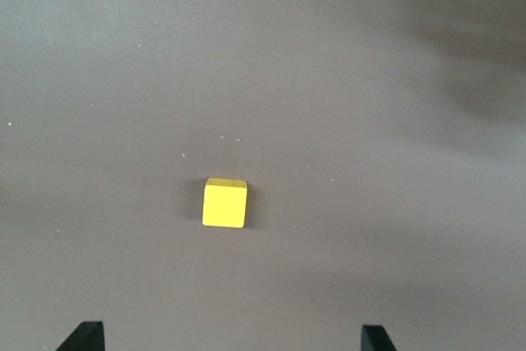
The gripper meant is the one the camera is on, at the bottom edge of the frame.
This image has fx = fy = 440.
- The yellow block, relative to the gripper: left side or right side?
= left
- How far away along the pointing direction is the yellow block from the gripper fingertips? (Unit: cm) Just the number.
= 35.8
